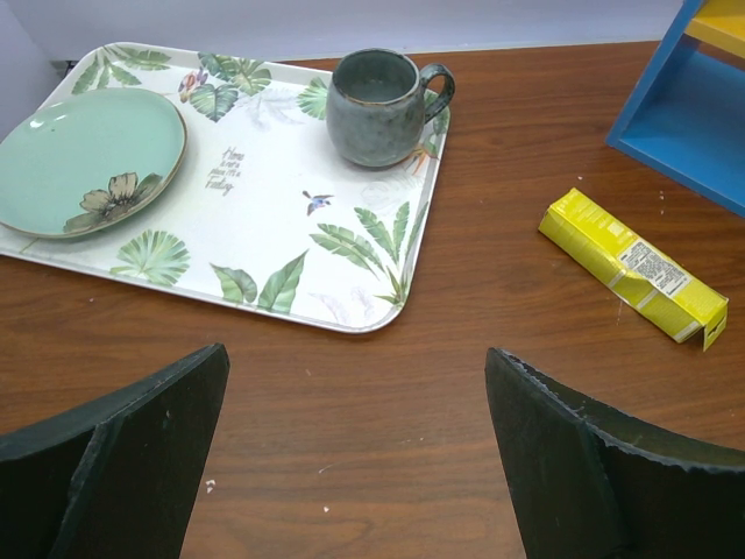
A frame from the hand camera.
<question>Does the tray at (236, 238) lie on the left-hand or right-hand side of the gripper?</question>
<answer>left</answer>
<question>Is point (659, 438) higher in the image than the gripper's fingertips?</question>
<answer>no</answer>
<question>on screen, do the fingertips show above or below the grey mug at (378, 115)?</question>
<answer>below</answer>
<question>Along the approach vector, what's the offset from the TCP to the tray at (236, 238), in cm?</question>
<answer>23.7</answer>
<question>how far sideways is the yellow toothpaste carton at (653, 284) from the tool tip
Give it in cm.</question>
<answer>right 23.6</answer>
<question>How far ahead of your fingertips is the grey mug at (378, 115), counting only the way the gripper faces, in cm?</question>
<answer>29.2</answer>
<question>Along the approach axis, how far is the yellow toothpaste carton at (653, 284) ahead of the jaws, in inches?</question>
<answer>6.5</answer>
